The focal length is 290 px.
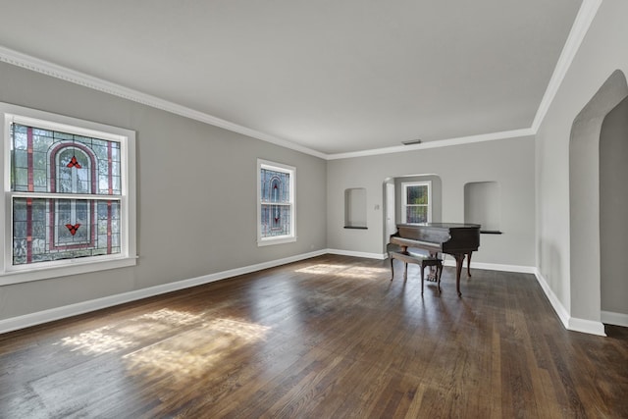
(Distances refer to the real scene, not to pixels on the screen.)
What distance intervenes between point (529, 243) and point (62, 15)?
7.13 m

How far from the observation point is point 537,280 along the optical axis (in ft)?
16.2

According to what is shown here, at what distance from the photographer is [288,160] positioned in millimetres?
6645

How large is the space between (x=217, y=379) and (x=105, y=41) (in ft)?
9.97

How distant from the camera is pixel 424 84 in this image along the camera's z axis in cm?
357

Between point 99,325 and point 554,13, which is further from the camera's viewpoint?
point 99,325

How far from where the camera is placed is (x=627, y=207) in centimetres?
295

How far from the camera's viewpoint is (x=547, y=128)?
419 cm

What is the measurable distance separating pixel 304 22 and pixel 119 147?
2.92 m

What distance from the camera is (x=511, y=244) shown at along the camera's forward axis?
18.5ft

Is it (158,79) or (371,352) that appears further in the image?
(158,79)

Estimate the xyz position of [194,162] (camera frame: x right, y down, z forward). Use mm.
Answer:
(-1880, -743, 4625)

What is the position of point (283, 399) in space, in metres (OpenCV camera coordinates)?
(-0.20, 1.21, 1.86)

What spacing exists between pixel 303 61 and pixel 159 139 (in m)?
2.45

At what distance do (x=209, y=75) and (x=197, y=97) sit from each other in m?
0.79

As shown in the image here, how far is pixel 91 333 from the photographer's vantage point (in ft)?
9.44

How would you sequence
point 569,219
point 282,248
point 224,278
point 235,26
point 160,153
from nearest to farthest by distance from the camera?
1. point 235,26
2. point 569,219
3. point 160,153
4. point 224,278
5. point 282,248

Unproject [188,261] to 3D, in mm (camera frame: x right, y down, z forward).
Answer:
(-1936, 805, 4539)

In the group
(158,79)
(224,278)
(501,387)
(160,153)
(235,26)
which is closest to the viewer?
(501,387)

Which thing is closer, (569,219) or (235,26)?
(235,26)

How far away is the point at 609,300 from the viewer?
3080mm

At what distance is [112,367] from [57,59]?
304 centimetres

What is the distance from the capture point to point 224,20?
235 cm
